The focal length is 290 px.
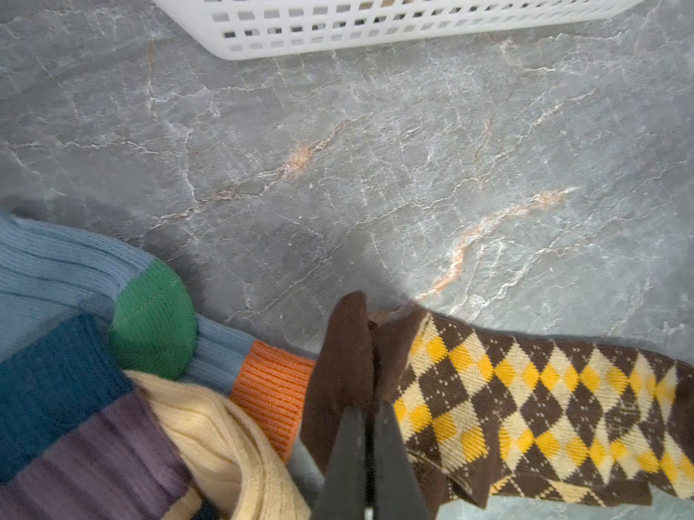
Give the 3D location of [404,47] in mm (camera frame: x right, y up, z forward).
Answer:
(37, 127, 184)

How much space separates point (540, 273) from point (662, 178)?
0.393 ft

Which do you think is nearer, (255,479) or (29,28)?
(255,479)

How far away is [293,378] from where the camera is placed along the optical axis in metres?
0.162

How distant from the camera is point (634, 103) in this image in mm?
200

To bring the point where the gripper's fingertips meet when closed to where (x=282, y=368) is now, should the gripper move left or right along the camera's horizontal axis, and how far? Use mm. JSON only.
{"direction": "left", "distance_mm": 39}

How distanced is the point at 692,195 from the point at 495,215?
0.160 m

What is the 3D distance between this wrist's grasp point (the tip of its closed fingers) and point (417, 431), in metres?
0.093

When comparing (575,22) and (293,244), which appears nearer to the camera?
(293,244)

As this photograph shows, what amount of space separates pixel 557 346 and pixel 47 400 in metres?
0.269

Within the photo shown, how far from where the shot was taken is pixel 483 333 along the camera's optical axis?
180mm

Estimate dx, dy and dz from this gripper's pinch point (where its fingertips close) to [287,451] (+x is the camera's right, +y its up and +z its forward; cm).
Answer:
(-3.6, -4.8, 6.5)

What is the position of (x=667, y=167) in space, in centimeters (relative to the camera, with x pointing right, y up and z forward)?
(23.4, 6.3, 20.1)

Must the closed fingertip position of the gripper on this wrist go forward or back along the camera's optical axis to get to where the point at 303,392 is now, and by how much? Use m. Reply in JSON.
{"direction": "forward", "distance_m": 0.067}

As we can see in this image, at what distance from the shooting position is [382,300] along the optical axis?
176 mm

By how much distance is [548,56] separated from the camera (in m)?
0.194

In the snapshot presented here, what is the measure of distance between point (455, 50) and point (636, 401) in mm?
246

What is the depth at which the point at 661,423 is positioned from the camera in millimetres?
187

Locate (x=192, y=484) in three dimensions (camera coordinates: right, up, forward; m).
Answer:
(-0.075, -0.103, 0.148)

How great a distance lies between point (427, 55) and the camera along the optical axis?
185 mm

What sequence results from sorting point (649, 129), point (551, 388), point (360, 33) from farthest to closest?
point (649, 129), point (551, 388), point (360, 33)

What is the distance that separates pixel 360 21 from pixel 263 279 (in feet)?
0.451

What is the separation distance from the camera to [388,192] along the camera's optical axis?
179 millimetres

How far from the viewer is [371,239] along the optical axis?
0.177m

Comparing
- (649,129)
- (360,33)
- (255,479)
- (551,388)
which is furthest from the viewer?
(649,129)

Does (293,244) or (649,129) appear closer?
(293,244)
